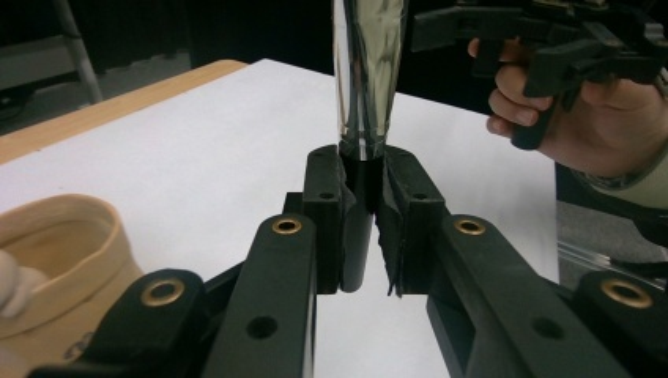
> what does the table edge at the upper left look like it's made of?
wood, or wood-look laminate
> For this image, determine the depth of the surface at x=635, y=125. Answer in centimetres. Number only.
23.2
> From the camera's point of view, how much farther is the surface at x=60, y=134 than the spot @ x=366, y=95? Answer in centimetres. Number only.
35.1
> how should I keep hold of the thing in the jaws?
grip it by the black handle
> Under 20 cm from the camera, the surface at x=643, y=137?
No
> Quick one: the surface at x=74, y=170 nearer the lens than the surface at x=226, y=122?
Yes
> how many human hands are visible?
just one
